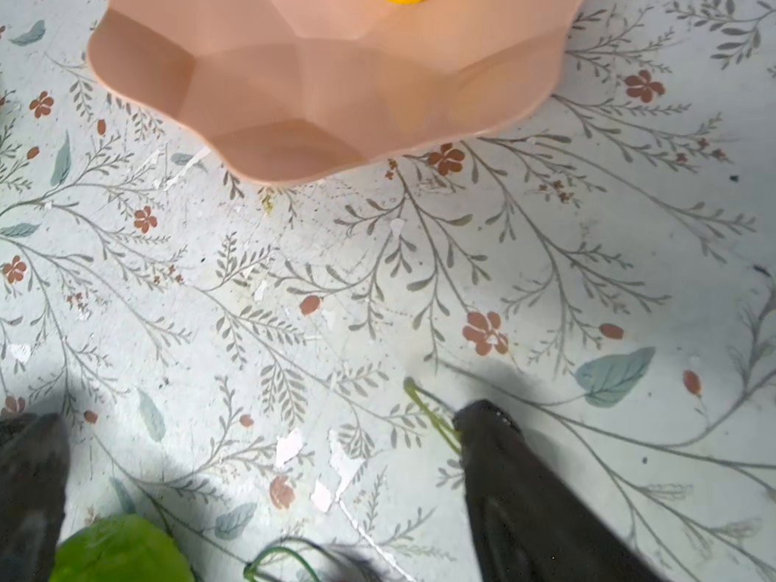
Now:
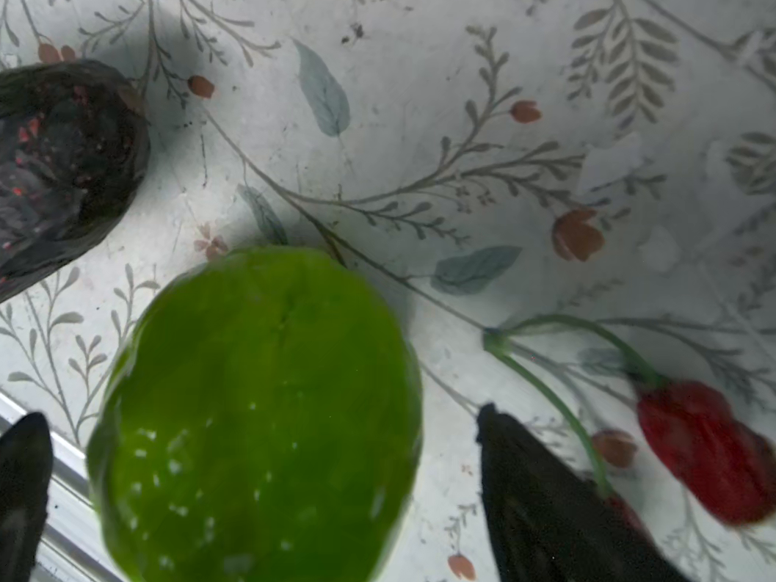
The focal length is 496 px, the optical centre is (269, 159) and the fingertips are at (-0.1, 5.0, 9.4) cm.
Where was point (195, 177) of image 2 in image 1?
[86, 474]
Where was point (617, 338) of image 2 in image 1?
[306, 562]
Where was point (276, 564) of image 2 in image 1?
out of view
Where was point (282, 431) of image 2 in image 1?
out of view
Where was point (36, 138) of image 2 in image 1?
out of view
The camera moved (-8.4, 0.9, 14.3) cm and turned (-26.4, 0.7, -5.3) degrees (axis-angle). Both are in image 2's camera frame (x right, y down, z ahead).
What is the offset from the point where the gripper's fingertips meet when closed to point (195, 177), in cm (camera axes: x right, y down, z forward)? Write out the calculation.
In image 1: (86, 474)
Lens distortion: small
With the camera's turn undone = (86, 474) rotated by (26.4, -0.7, 5.3) degrees = (92, 197)
Parallax in x = 92 − 195 = -103 px
Pixels from centre = 92 − 269 = -177 px
Depth = (focal length × move right − pixels from centre × move ahead) / parallax = (496 × (-8.4) − (-177) × 14.3) / (-103) = (-4166.4 − (-2531.1)) / (-103) = -1635.3 / (-103) = 15.9 cm
Right of the camera = (x − centre x) × depth / focal length = (195 − 269) × 15.9 / 496 = -2.4 cm
Down from the camera = (y − centre y) × depth / focal length = (177 − 159) × 15.9 / 496 = 0.6 cm
From the fingertips = (right, down, depth) − fingertips = (-2.4, 0.6, 15.9) − (-0.1, 5.0, 9.4) = (-2.3, -4.4, 6.5) cm
Between the fingers? no
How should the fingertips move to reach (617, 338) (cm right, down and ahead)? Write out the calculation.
In image 1: (306, 562)
Lens distortion: small
With the camera's turn undone = (306, 562) rotated by (26.4, -0.7, 5.3) degrees = (272, 272)
Parallax in x = 272 − 617 = -345 px
Pixels from centre = 272 − 269 = 3 px
Depth = (focal length × move right − pixels from centre × move ahead) / parallax = (496 × (-8.4) − 3 × 14.3) / (-345) = (-4166.4 − 42.9) / (-345) = -4209.3 / (-345) = 12.2 cm
Right of the camera ≈ 8.6 cm
Down from the camera ≈ 4.1 cm
From the fingertips = (right, down, depth) − fingertips = (8.6, 4.1, 12.2) − (-0.1, 5.0, 9.4) = (8.7, -0.9, 2.8) cm
Between the fingers? no
